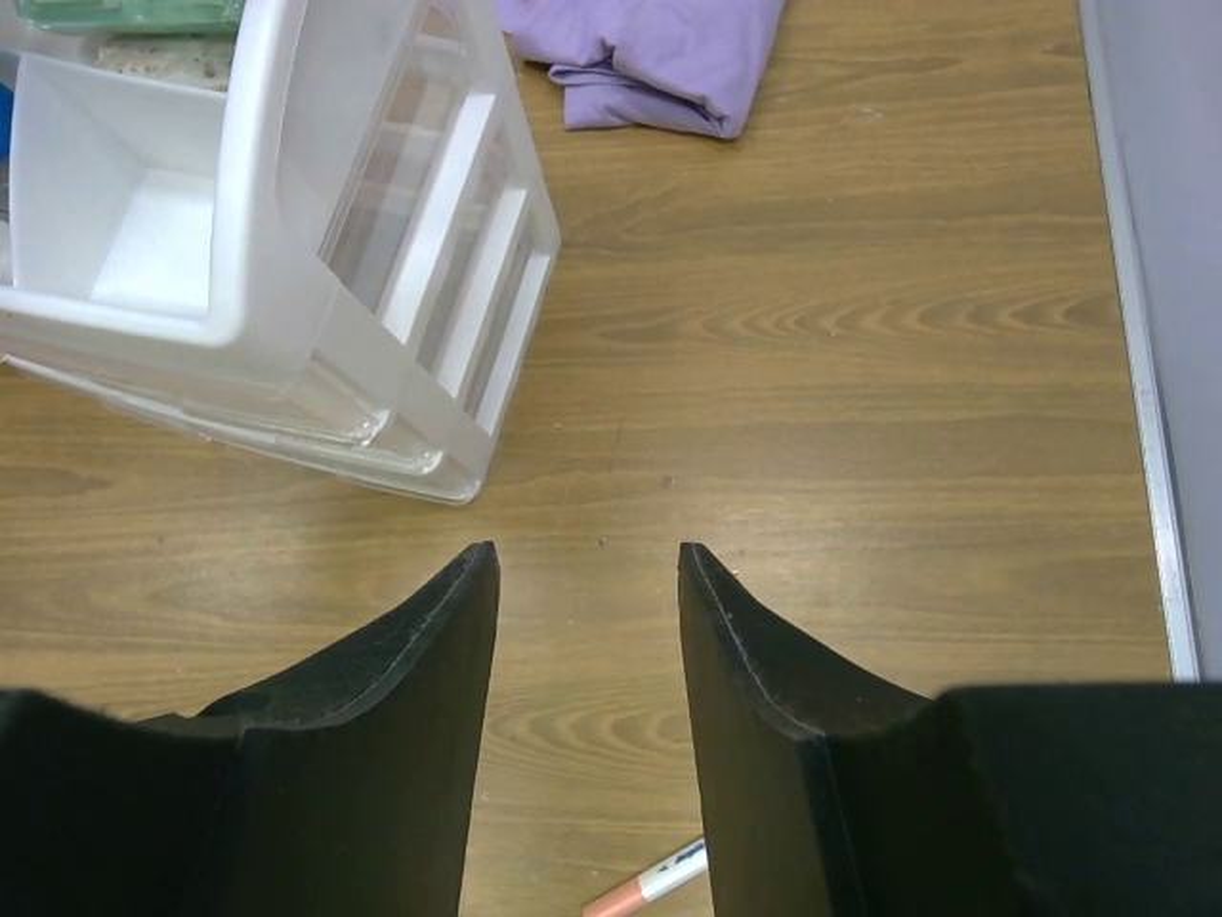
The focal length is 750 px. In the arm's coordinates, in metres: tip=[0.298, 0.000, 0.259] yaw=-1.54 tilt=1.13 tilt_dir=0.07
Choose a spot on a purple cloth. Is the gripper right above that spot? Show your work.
Purple cloth: pixel (676, 65)
Going straight down, the gripper lands at: (649, 622)
Gap right in the picture ≈ 0.024 m
Gap up in the picture ≈ 0.297 m
Picture right, in the arm's axes = (cos(yaw), sin(yaw)) = (cos(-1.54), sin(-1.54)) = (0.031, -1.000)
Picture up, in the arm's axes = (-sin(yaw), cos(yaw)) = (1.000, 0.031)
Move = gap right * picture right + gap up * picture up = 0.024 * (0.031, -1.000) + 0.297 * (1.000, 0.031) = (0.298, -0.015) m
Goal = tip + move = (0.298, 0.000) + (0.298, -0.015) = (0.596, -0.015) m
Distance to move = sqrt(0.298^2 + (-0.015)^2) = 0.298 m
Lined up (within 0.02 m)? 0.298 >= 0.02, so no
